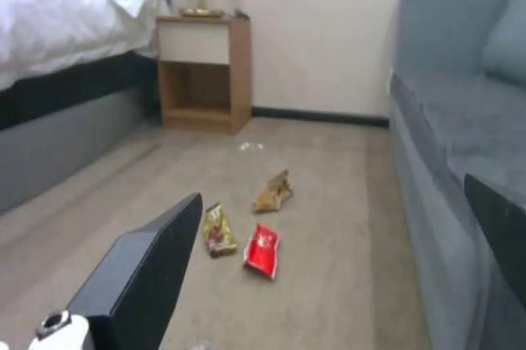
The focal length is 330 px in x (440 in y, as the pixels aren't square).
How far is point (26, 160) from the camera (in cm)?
107.2
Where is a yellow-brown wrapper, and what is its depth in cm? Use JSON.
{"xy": [215, 227], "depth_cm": 97.2}
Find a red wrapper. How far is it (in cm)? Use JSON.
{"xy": [260, 254], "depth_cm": 83.4}
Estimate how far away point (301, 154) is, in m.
1.529
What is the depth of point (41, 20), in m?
1.063
